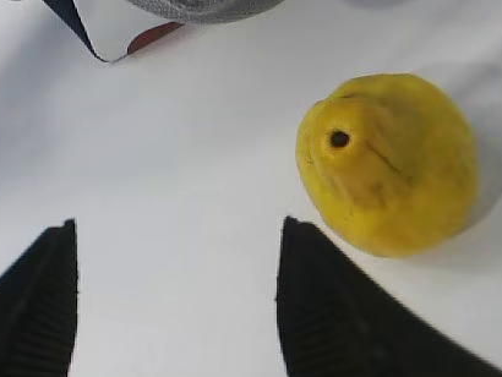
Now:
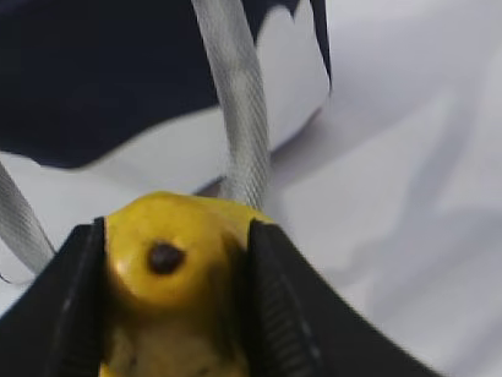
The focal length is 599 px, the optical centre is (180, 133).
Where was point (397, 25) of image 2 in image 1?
out of view
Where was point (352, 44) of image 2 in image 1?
out of view
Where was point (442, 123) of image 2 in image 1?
out of view
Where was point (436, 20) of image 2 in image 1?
out of view
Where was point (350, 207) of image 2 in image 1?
out of view
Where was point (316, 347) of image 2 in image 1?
on the gripper
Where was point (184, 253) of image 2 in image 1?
moved
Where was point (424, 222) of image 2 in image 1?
out of view
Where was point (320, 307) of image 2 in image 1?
on the gripper
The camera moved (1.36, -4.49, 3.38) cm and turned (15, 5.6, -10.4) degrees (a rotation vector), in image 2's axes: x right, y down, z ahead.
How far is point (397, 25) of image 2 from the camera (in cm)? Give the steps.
Match in image 1: out of view, so can't triangulate
Depth by eye ≈ 45.1 cm
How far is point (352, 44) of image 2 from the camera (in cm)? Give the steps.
Match in image 1: out of view, so can't triangulate
Depth by eye ≈ 45.2 cm
